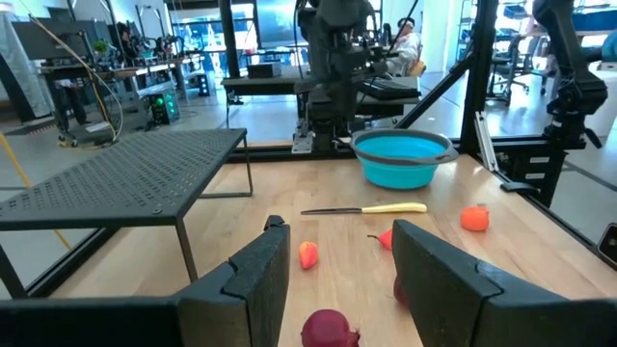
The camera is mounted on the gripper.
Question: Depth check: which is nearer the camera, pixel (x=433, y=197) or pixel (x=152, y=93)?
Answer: Pixel (x=433, y=197)

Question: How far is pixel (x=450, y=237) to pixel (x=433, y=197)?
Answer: Roughly 12.8 cm

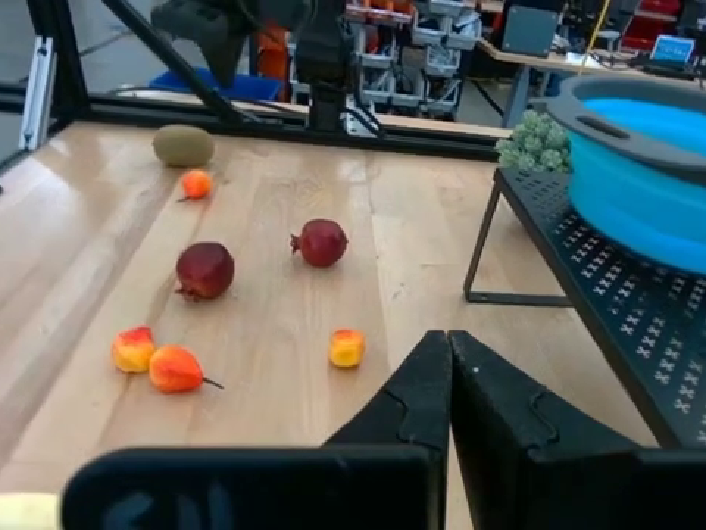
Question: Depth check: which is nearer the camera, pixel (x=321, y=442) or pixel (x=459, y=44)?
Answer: Pixel (x=321, y=442)

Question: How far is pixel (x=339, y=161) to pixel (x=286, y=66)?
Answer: Roughly 212.5 cm

